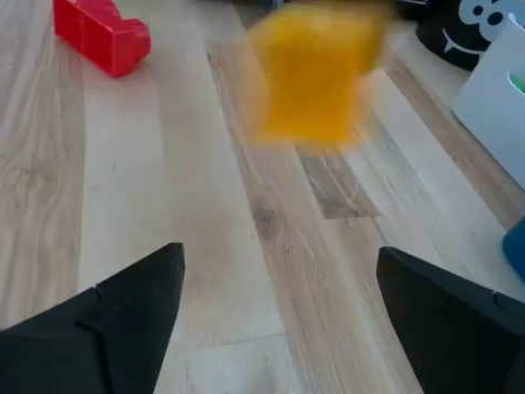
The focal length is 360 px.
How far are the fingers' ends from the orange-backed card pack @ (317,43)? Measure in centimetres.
about 6.1 cm
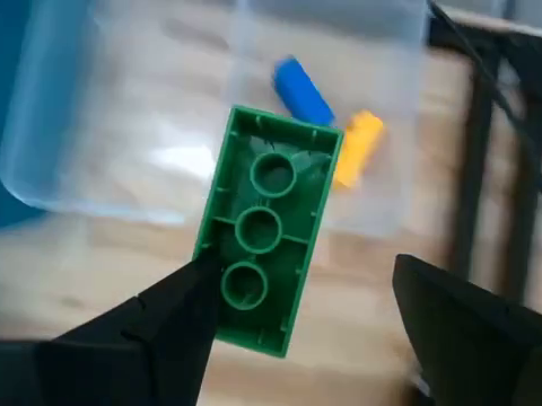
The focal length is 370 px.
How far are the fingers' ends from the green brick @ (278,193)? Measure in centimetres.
about 2.4 cm
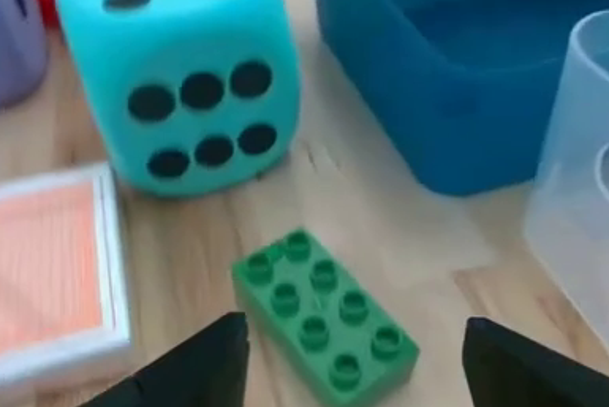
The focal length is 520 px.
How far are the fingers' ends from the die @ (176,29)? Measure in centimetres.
about 12.6 cm
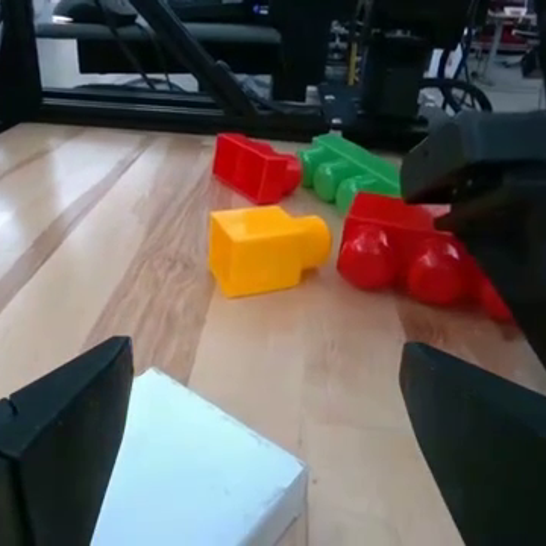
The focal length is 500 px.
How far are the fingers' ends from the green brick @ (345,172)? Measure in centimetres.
about 23.8 cm
